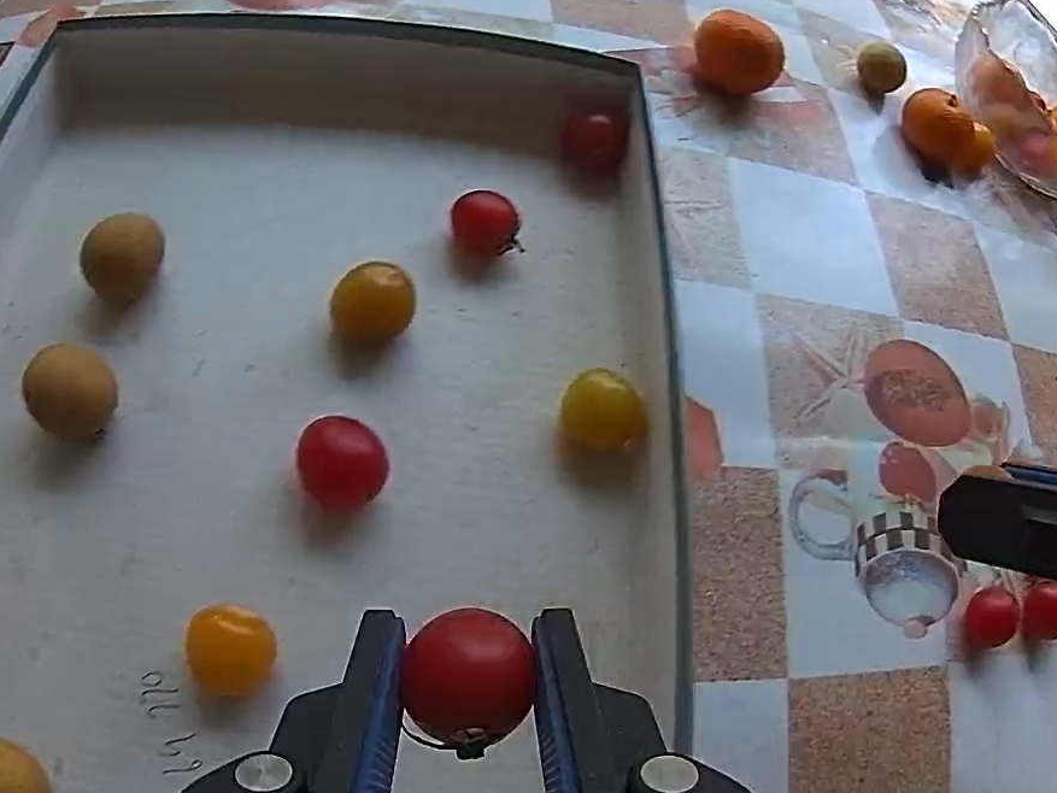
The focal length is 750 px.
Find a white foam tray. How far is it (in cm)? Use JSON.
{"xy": [291, 152], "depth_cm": 23.0}
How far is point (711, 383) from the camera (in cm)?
22.3
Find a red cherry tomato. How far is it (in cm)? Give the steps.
Location: (338, 457)
Opposite edges: (326, 416), (357, 508)
Span in the image = sqrt((357 - 326)^2 + (508 - 416)^2) = 97 px
True span: about 2.3 cm
Distance = focal length * true span / span in the image = 750 * 2.3 / 97 = 17.8 cm
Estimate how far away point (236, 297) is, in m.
0.208
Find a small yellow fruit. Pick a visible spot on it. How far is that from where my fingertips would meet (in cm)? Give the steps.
Where the fingertips would meet: pixel (468, 634), depth: about 13.1 cm
Small yellow fruit: pixel (605, 413), depth: about 19.3 cm
Forward = object depth - fingertip depth = 19.3 - 13.1 = 6.2 cm
Right of the fingertips: about 3.6 cm
Down from the fingertips: about -4.2 cm
Distance = sqrt(forward^2 + right^2 + down^2) = sqrt(6.2^2 + 3.6^2 + (-4.2)^2) = 8.3 cm
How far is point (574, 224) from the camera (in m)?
0.235
